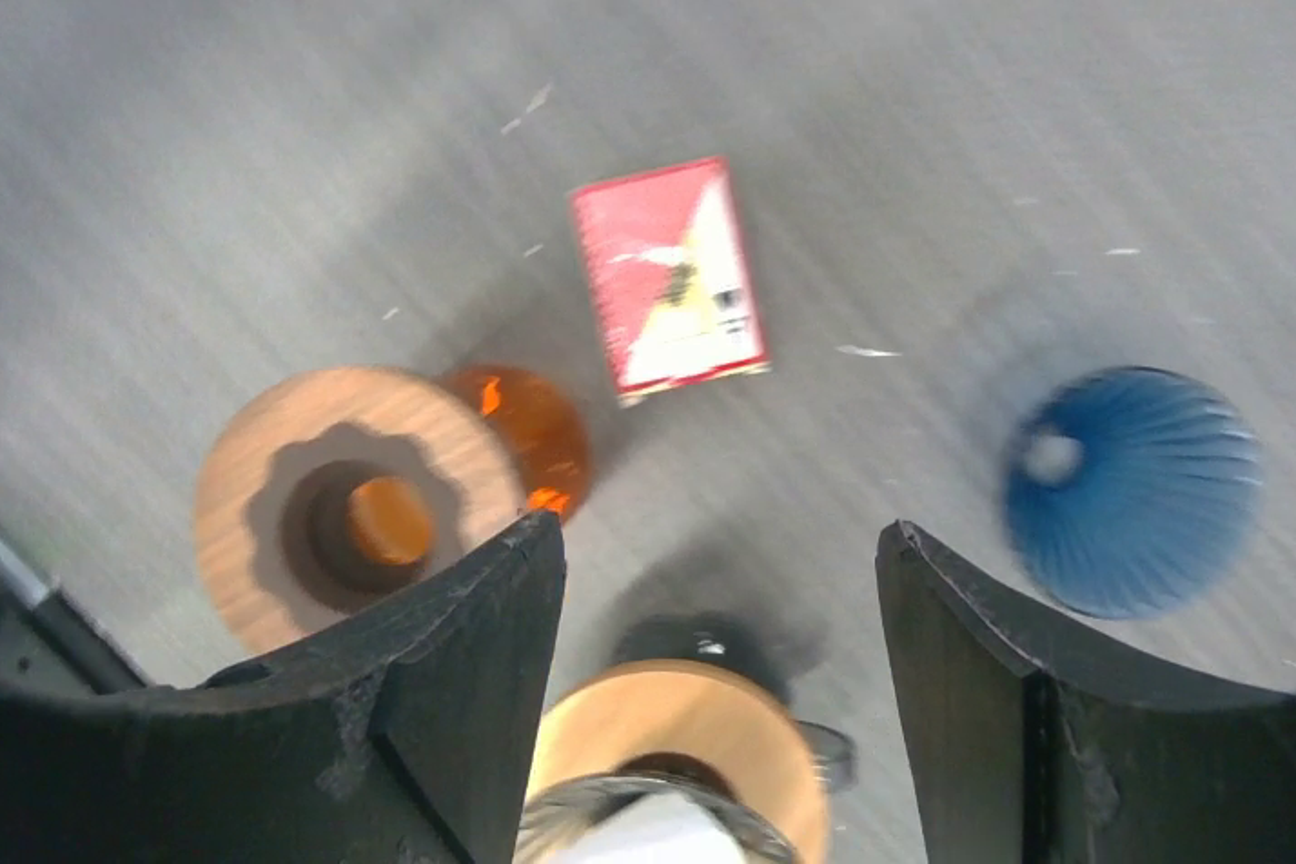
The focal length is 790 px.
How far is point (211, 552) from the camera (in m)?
0.229
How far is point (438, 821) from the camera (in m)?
0.086
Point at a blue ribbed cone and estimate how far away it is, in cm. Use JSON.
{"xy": [1131, 463], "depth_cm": 32.8}
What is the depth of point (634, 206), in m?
0.336
